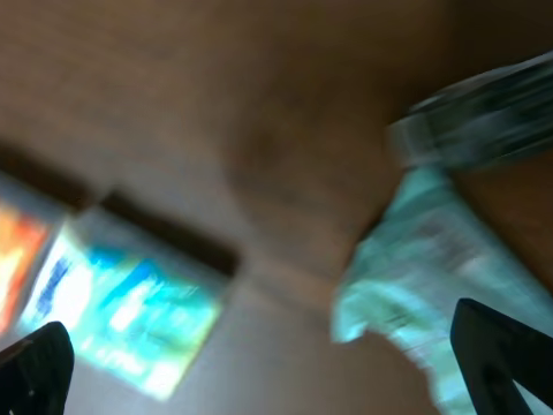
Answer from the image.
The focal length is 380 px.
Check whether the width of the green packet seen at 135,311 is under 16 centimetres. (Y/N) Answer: Y
